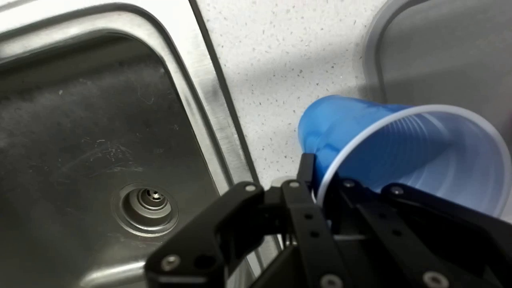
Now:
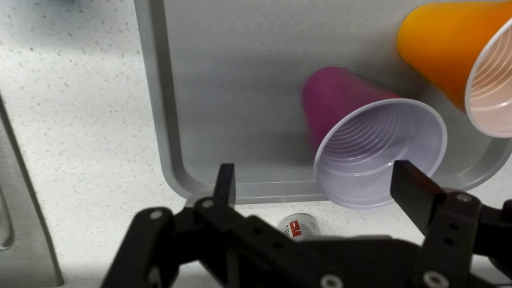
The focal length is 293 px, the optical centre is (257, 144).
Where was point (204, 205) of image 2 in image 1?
on the gripper
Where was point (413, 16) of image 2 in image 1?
out of view
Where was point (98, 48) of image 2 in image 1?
hidden
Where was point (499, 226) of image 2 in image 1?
on the gripper
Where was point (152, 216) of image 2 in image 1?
on the gripper
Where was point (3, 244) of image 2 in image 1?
out of view
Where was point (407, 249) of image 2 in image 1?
on the gripper
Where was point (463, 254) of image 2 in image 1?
on the gripper
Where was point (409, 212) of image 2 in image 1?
on the gripper
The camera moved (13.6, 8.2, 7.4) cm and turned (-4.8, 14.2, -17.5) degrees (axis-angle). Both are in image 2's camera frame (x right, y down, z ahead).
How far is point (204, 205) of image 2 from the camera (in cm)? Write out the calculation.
In image 1: it moves with the camera, so can't triangulate
Estimated depth ≈ 11.5 cm
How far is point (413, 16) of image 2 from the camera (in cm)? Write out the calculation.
In image 1: out of view, so can't triangulate
Estimated depth ≈ 26.6 cm
